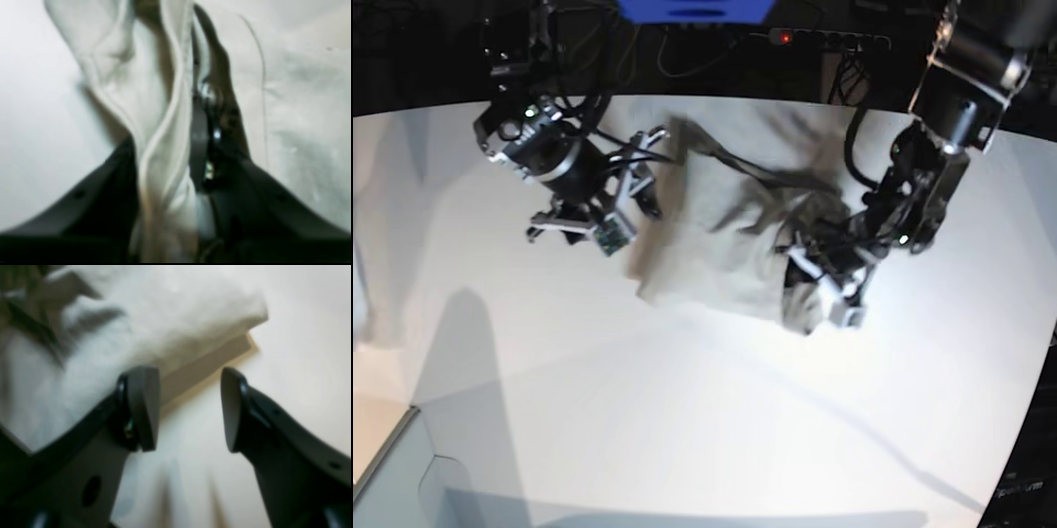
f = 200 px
Please identify which of the spot at (127, 278) and the spot at (13, 478) is nearest the camera.
Answer: I'd say the spot at (13, 478).
Depth of the spot at (181, 419) minus depth of the spot at (268, 456)? Round it.
Answer: The gap is 5 in.
I need to know if the spot at (226, 347) is closer than 3.9 in to the camera. Answer yes or no.
Answer: no
Please tell me the depth of the spot at (292, 290) as seen from the camera. Round it.
Answer: The depth is 9 in.
what's the real distance the spot at (127, 278) to the spot at (268, 456)
Round it.
Answer: Approximately 8 in.
